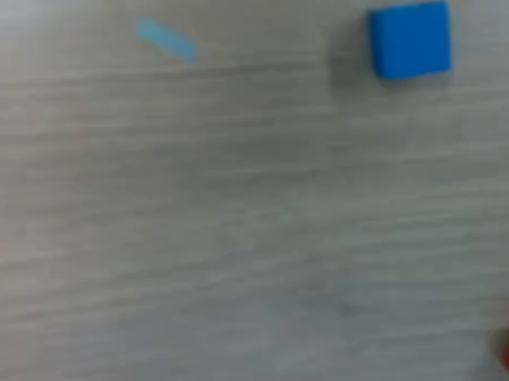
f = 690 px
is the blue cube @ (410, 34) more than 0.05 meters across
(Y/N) N
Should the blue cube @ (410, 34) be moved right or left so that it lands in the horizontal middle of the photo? left
